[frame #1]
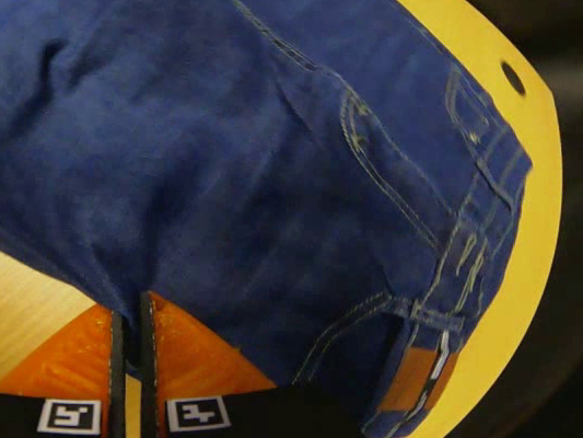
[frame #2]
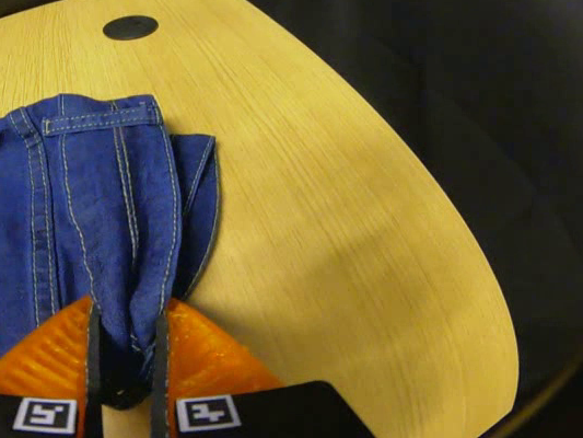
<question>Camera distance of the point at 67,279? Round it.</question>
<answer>Looks like 0.13 m.</answer>
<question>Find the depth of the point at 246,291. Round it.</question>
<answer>It's roughly 0.17 m from the lens.</answer>
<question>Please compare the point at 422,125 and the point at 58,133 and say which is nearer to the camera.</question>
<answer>I'd say the point at 58,133.</answer>
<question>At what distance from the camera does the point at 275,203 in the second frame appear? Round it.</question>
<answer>About 0.20 m.</answer>
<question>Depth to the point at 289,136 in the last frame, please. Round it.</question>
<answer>I'd estimate 0.23 m.</answer>
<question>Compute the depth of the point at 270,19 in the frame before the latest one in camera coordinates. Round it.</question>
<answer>It's roughly 0.19 m from the lens.</answer>
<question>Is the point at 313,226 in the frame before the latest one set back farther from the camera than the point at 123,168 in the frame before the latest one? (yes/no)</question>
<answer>Yes.</answer>
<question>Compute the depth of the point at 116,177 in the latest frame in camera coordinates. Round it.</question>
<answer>Looks like 0.15 m.</answer>
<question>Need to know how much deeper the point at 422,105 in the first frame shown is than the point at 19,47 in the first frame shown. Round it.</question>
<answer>Approximately 0.11 m.</answer>
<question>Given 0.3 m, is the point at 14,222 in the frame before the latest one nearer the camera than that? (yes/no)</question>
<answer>Yes.</answer>
